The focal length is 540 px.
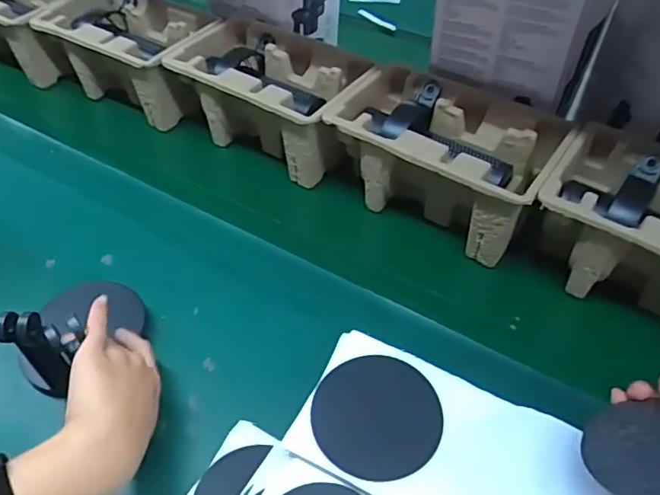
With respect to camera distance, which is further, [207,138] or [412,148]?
[207,138]

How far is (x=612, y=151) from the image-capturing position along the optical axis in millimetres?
548

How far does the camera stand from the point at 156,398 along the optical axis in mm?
401

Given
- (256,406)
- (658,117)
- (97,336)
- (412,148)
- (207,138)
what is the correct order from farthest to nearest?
(207,138)
(658,117)
(412,148)
(256,406)
(97,336)

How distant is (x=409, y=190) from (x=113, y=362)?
361mm

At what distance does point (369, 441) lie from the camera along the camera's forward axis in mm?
390

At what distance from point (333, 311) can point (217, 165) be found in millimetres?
305

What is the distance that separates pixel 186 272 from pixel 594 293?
0.405 m

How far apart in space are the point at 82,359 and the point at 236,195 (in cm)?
36.9

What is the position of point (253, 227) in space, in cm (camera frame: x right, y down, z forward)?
(-10.0, -2.6, 70.4)

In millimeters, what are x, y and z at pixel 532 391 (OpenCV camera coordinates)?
(154, 110, 419)

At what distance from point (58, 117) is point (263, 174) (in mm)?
362

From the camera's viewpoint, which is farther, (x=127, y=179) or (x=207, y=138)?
(x=207, y=138)

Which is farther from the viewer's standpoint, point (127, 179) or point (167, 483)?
point (127, 179)

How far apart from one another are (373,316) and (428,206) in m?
0.164

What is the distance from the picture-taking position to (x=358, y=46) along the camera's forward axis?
95.9cm

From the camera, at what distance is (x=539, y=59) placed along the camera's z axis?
581mm

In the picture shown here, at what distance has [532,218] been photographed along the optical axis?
1.908 ft

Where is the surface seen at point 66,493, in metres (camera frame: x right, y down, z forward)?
(-0.155, 0.145, 0.317)

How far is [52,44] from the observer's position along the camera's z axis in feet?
2.372

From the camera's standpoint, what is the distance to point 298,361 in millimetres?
470

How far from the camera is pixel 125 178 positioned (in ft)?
2.090

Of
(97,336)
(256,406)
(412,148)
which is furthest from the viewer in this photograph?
(412,148)
